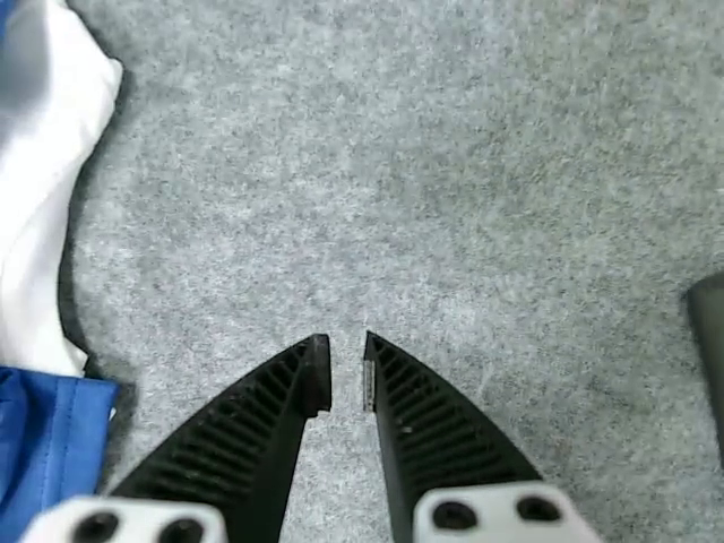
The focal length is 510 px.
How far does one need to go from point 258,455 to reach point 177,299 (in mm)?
108

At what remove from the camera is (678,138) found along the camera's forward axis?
0.566 ft

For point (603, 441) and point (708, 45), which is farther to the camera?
point (603, 441)

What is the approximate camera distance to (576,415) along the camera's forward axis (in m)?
0.193

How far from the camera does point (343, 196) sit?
17.7 cm

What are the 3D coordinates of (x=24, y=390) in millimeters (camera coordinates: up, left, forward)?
(-40, 104, 167)

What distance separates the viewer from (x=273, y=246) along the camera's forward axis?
18.1 centimetres

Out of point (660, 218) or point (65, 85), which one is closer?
point (65, 85)

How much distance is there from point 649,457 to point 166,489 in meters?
0.187

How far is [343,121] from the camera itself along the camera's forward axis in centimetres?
17.2

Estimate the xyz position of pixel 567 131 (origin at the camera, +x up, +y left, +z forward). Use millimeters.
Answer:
(45, -73, 173)

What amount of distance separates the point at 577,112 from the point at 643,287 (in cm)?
6.6

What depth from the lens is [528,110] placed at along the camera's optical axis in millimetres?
171

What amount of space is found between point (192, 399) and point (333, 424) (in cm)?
5.3

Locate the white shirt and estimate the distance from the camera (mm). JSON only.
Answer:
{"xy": [45, 170], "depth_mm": 157}

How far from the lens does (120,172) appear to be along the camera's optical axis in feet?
0.574

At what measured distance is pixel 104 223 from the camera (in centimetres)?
17.9
